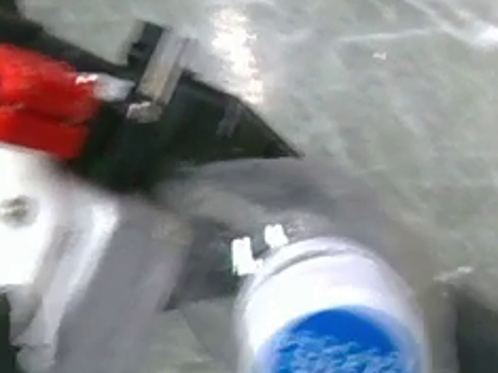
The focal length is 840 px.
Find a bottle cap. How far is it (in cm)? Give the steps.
Location: (333, 340)
Endpoints: (240, 351), (426, 337)
Apparent size = √((426 − 240)² + (351 − 337)²) = 187 px
Actual size ≈ 3.1 cm
Distance from the camera = focal length × actual size ÷ apparent size = 840 × 3.1 ÷ 187 = 13.9 cm
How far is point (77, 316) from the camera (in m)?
0.160
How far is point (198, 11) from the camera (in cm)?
49.5
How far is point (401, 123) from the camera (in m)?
0.451
